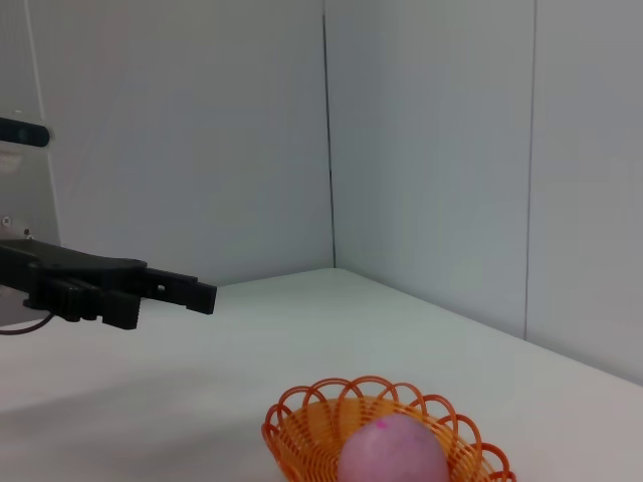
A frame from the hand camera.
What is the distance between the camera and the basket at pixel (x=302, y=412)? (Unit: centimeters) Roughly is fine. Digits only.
44

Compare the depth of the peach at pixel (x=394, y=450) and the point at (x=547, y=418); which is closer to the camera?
peach at pixel (x=394, y=450)

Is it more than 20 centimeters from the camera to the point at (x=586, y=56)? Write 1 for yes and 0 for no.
1

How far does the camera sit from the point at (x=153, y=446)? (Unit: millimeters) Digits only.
461

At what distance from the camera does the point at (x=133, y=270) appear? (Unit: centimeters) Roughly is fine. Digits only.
39

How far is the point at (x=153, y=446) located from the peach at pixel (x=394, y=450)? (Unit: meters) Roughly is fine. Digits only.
0.21

